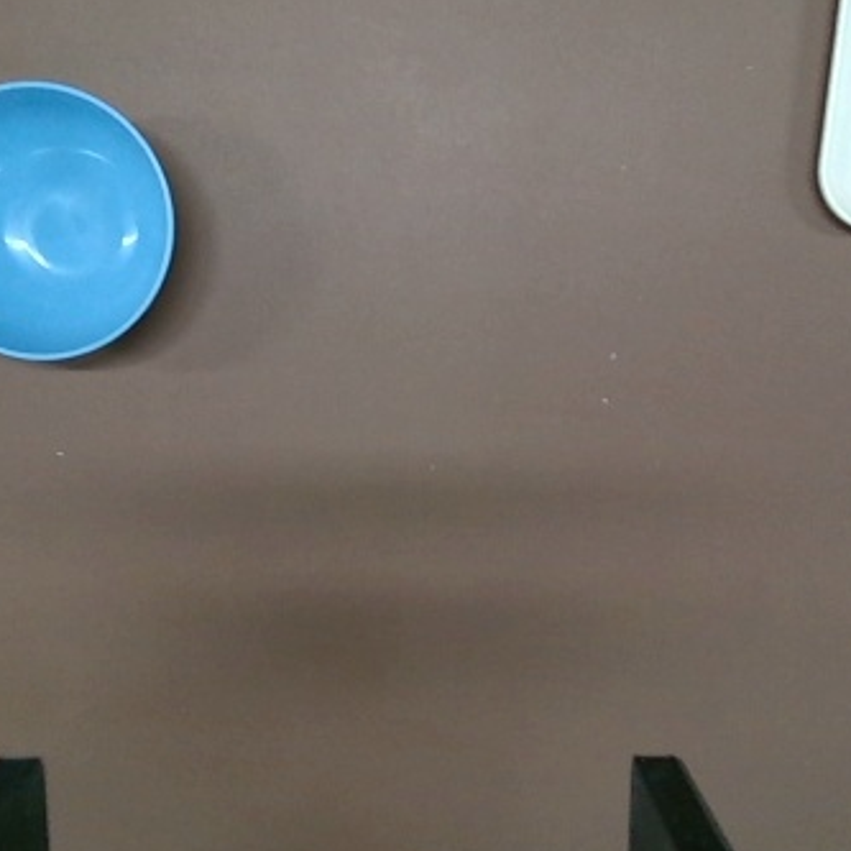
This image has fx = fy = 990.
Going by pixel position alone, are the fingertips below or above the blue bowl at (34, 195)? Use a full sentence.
The fingertips appear below the blue bowl at (34, 195) in the picture.
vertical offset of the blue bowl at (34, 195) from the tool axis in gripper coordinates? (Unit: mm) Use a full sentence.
For the arm to point straight at the blue bowl at (34, 195), its up/down shift in the gripper's frame is 141 millimetres up.
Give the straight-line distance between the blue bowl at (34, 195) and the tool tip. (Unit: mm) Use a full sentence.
The blue bowl is located 442 millimetres from the end effector's fingertips.
